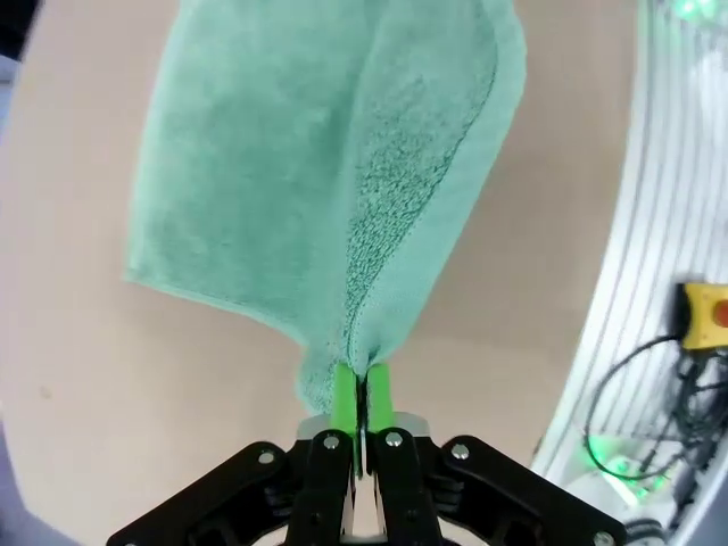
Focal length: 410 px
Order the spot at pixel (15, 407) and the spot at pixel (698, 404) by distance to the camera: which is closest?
the spot at pixel (15, 407)
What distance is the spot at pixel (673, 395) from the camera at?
44.7 cm
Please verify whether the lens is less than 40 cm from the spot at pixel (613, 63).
yes
